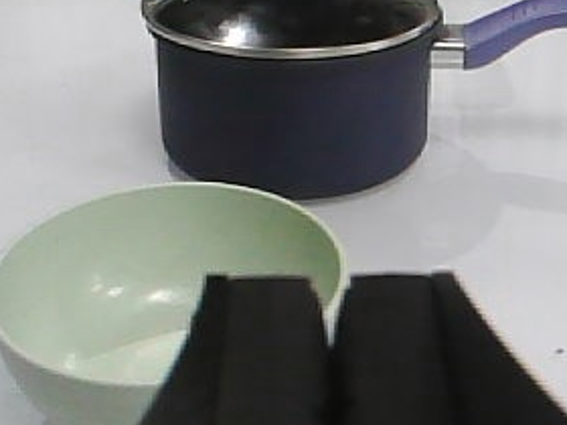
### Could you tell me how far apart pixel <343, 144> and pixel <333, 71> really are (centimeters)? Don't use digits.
four centimetres

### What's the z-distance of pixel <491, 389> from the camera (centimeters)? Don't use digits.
nine centimetres

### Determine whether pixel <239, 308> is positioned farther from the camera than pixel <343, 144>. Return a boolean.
false

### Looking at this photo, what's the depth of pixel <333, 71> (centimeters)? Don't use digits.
fifty-one centimetres

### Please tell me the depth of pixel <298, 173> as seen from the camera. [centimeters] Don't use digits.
fifty-four centimetres

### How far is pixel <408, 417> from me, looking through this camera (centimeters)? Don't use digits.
ten centimetres

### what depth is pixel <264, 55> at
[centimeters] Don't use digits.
fifty centimetres

